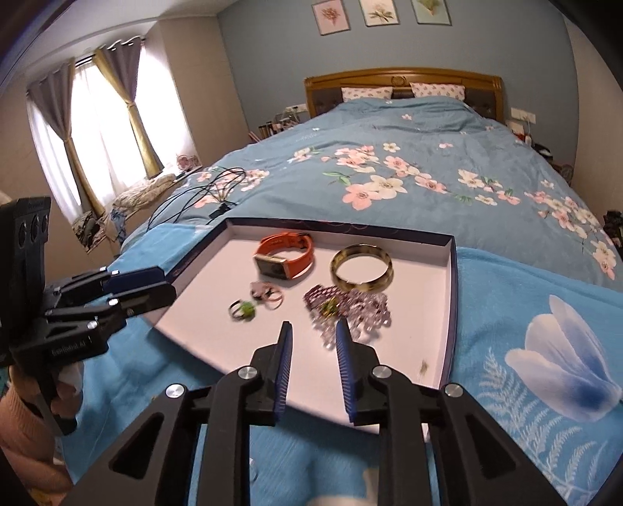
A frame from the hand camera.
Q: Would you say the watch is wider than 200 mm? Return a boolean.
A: false
